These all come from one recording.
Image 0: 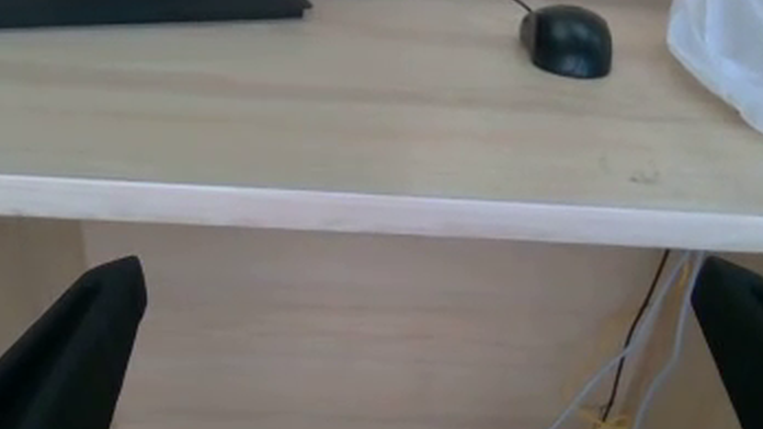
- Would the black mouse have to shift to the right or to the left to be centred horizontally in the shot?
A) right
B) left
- B
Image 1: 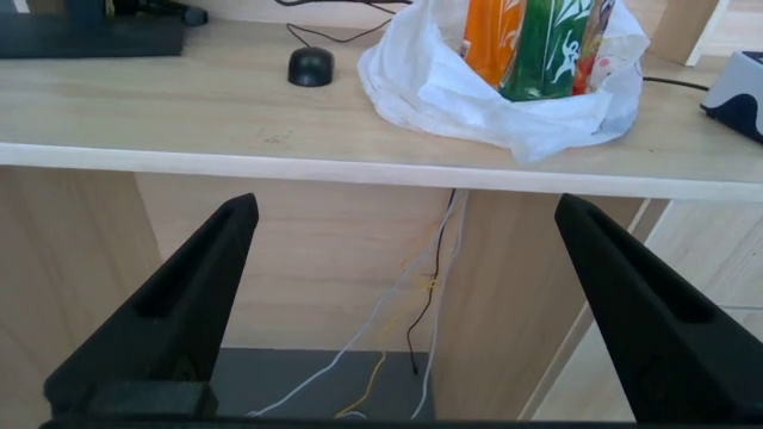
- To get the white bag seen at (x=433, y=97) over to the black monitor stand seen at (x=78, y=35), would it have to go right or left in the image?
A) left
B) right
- A
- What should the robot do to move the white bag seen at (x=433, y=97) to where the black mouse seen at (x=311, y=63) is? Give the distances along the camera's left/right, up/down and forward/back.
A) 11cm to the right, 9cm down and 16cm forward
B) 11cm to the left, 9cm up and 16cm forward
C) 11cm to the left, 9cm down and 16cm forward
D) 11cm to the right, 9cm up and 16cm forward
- B
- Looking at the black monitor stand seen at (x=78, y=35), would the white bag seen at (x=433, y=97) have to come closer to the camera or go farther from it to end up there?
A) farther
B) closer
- A
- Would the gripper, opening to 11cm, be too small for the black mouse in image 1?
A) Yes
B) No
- B
